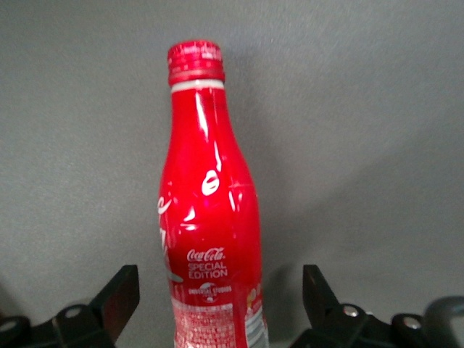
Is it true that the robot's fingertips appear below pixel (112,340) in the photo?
no

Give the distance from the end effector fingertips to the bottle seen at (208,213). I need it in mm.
55 millimetres

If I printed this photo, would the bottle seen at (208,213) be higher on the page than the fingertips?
yes

